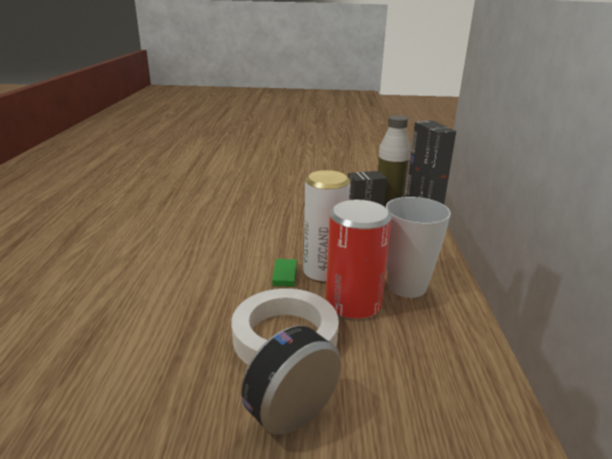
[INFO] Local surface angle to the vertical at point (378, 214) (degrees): 90
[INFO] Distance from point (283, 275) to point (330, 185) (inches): 5.3
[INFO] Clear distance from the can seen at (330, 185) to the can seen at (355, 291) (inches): 0.6
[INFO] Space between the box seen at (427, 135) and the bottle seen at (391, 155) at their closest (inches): 0.3
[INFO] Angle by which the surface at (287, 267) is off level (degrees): 0
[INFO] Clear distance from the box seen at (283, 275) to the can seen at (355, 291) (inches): 1.8
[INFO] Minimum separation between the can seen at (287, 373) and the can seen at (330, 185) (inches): 6.6
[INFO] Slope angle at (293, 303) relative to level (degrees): 89
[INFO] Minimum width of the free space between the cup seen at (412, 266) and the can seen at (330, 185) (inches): 1.8
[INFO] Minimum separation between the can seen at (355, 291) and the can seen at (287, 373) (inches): 4.0
